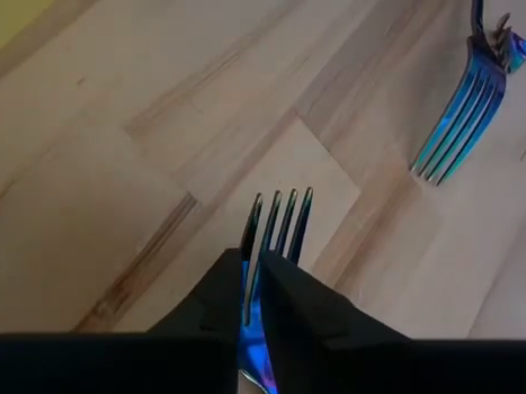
If a scanner read the photo column by column starting from the right, which would it reach first: the blue fork at column 252, row 352 or the dark grey fork at column 475, row 101?
Answer: The dark grey fork.
An arrow in the image starts at the dark grey fork at column 475, row 101 and ends at the blue fork at column 252, row 352. Ignoring vertical movement, which way does it point, left or right?
Answer: Left.
